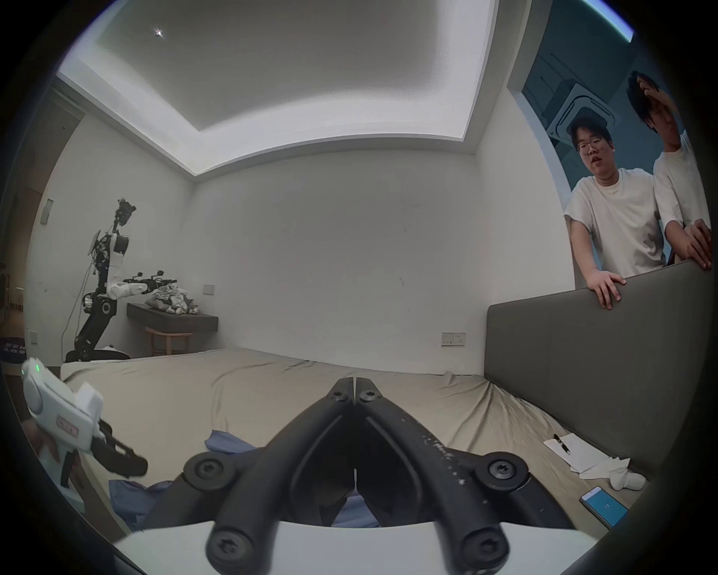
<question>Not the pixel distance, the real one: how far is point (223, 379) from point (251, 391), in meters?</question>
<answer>About 0.21 meters.</answer>
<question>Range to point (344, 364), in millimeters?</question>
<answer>About 1468 millimeters.</answer>
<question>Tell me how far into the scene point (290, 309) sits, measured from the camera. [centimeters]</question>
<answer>About 159 centimeters.</answer>
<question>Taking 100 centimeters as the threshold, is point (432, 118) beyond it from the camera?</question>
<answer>Yes.</answer>
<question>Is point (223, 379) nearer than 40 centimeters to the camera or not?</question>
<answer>No.</answer>
